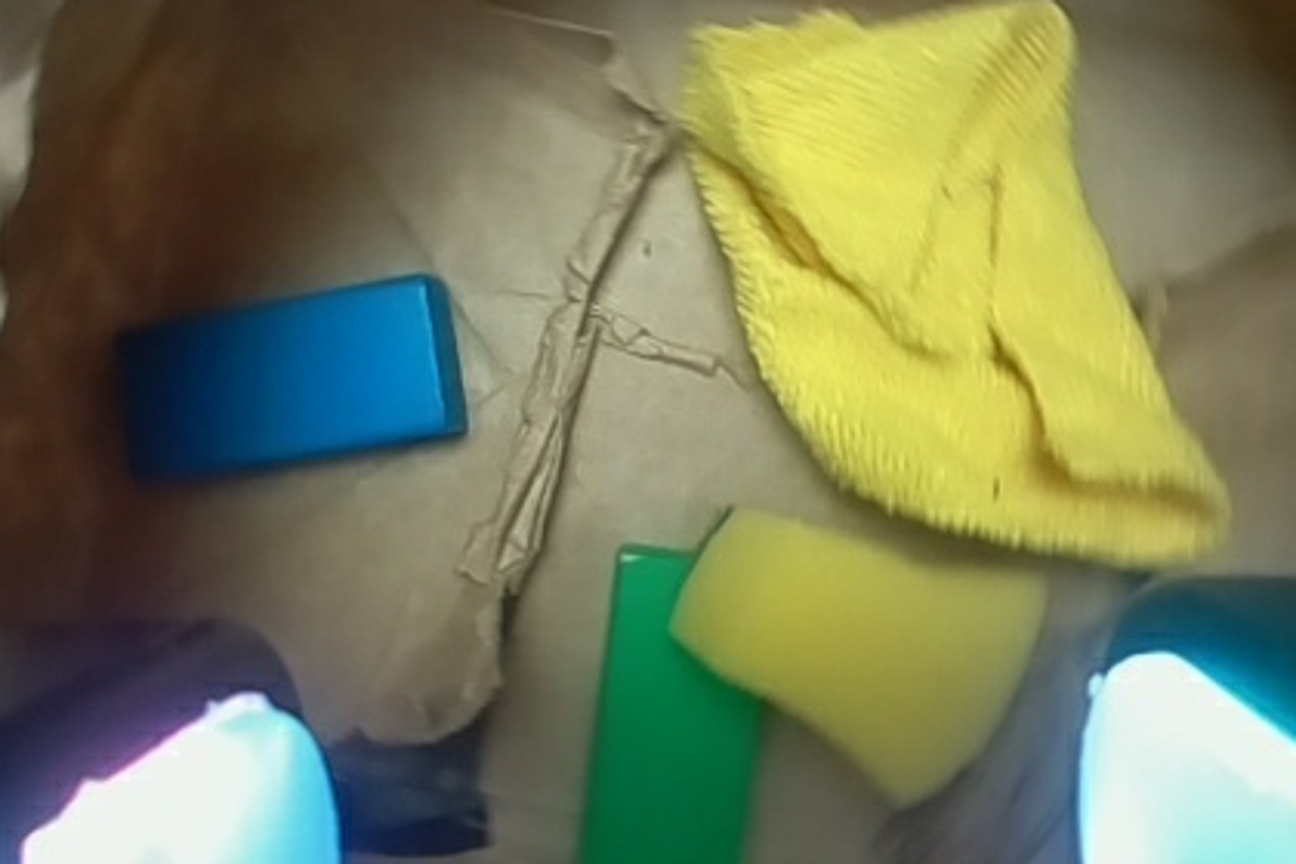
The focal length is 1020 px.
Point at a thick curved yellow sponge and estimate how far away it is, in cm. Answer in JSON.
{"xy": [887, 649], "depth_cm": 15.6}
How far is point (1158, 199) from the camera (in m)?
0.188
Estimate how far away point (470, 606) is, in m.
0.180
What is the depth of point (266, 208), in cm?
20.0
